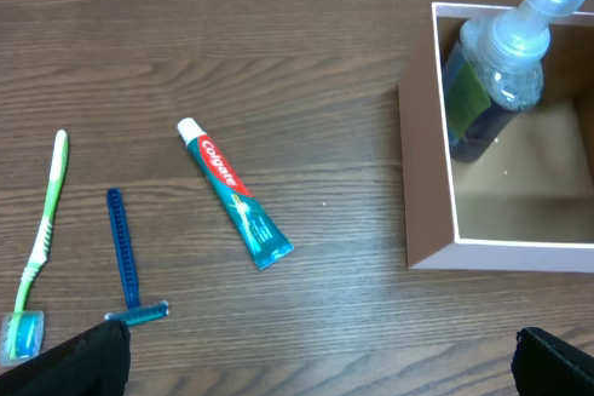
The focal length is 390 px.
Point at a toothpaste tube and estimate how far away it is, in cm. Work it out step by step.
Pixel: (232, 191)
Edges: (184, 120), (277, 260)
Apparent size = sqrt((277 - 184)^2 + (260 - 120)^2) = 168 px
True size ≈ 14.6 cm
Distance from the camera = focal length * true size / apparent size = 390 * 14.6 / 168 = 33.9 cm
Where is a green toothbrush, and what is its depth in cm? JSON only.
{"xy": [39, 242], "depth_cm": 31.0}
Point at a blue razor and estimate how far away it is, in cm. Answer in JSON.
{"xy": [124, 256], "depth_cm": 31.1}
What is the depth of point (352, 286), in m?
0.321
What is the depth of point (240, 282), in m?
0.316
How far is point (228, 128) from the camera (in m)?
0.360
